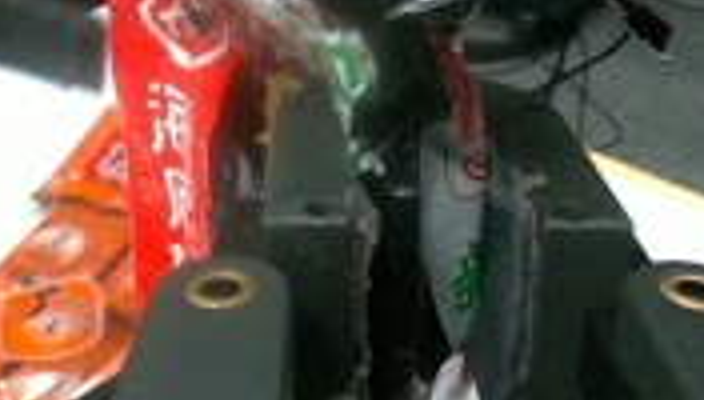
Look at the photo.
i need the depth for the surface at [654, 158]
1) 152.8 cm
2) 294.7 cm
1
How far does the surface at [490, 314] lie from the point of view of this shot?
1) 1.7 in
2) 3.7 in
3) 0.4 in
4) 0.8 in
2
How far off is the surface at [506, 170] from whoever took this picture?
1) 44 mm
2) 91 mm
2
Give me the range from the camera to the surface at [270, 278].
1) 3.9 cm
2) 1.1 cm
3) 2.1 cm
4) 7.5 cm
4
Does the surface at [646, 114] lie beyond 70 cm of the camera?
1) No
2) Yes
2
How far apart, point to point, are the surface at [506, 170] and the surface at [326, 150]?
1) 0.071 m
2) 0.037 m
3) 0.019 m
3
